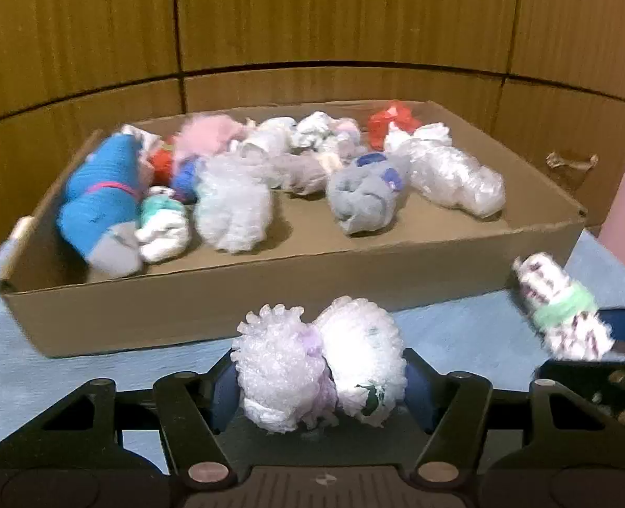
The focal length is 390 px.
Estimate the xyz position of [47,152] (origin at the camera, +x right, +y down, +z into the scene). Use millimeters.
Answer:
(-278, -108, 336)

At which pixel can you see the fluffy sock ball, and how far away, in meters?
(319, 366), 0.120 meters

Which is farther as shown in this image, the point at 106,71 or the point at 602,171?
the point at 602,171

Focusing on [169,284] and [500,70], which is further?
[500,70]

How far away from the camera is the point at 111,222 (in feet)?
0.658

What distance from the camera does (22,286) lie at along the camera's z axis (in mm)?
152

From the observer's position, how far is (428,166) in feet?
0.862

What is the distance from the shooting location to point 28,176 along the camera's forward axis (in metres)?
0.346

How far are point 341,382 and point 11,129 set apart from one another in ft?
1.366

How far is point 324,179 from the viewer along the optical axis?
26.6cm

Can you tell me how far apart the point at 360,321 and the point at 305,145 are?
20.5 centimetres

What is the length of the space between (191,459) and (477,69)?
387 millimetres

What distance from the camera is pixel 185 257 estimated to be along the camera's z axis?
22.3cm

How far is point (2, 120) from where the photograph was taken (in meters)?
0.302

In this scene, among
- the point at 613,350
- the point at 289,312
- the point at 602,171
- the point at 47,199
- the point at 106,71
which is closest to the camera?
the point at 289,312

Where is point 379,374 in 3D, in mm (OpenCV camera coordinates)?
(21, 38, 118)

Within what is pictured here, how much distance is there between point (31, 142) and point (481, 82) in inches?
18.22

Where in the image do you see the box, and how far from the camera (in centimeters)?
(275, 290), 17.3 centimeters

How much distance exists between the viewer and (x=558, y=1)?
0.906 ft
